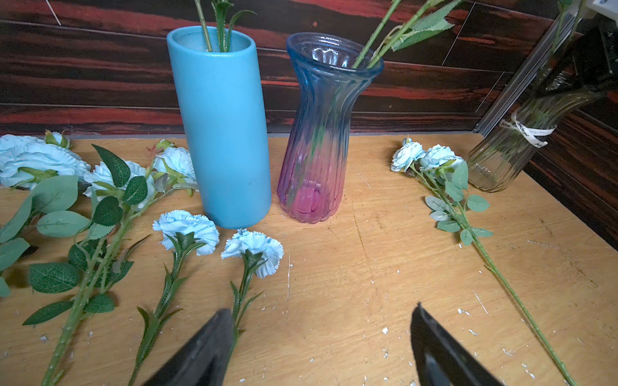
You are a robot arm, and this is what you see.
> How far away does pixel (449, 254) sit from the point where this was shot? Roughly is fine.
approximately 35 centimeters
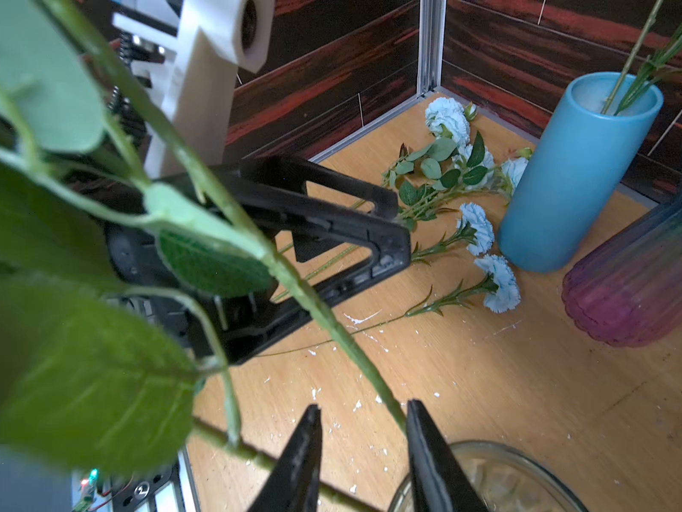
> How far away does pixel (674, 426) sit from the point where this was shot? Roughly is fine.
approximately 27 centimeters
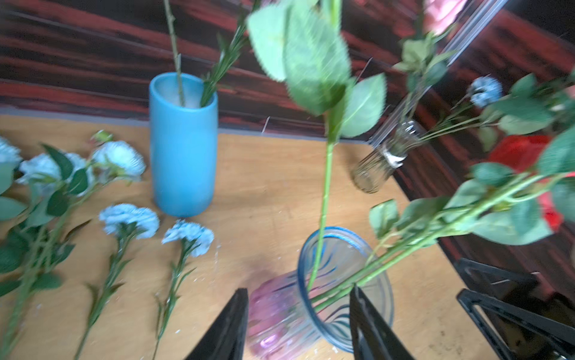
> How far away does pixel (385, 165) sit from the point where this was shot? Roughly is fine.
approximately 55 centimeters
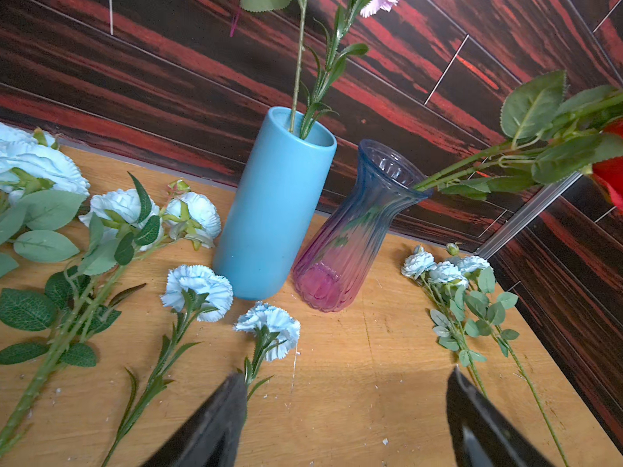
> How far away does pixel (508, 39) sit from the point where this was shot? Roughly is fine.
approximately 40 centimeters
